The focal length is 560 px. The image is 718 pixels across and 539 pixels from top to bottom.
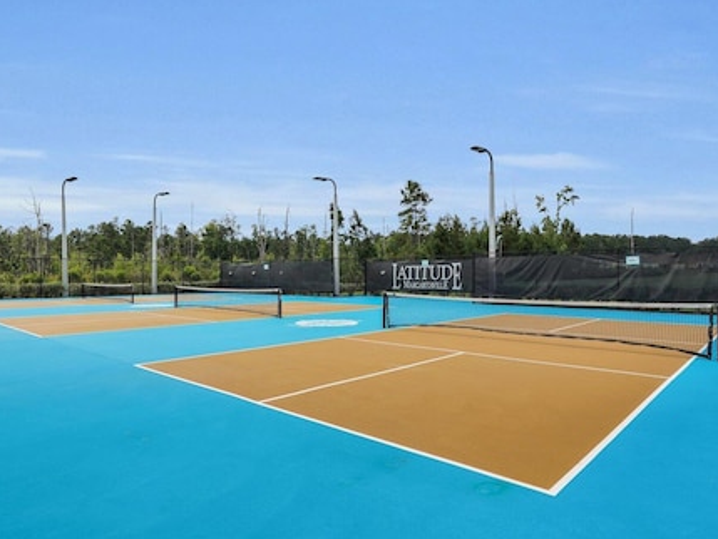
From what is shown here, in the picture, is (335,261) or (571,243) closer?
(335,261)

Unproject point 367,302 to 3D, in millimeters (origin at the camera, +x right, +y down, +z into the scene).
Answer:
(355, 1509, 26096)

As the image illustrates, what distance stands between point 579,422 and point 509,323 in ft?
34.4

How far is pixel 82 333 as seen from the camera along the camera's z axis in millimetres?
13806

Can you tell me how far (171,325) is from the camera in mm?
15826

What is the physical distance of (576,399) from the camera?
23.2ft

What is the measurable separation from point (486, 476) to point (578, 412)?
2407 mm

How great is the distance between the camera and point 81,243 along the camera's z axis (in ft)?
228

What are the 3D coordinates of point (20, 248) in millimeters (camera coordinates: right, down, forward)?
(-31410, -1948, 50707)

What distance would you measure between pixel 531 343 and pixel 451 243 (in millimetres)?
34945

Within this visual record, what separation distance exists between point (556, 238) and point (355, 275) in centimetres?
2563

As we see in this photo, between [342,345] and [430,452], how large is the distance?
686cm

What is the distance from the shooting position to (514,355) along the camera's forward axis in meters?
10.5

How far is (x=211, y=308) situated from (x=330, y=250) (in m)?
32.5

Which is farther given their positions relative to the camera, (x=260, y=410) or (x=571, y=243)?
(x=571, y=243)

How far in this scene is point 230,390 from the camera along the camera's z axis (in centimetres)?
749

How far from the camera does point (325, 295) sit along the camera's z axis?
101ft

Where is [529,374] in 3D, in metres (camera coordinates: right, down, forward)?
(2.57, 1.58, 8.65)

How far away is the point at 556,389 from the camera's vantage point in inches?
300

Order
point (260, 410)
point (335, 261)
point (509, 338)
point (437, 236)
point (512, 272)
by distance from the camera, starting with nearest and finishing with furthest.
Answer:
1. point (260, 410)
2. point (509, 338)
3. point (512, 272)
4. point (335, 261)
5. point (437, 236)

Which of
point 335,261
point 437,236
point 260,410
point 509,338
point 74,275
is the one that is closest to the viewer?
point 260,410

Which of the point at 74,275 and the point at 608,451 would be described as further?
the point at 74,275

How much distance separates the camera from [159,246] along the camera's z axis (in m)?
64.7
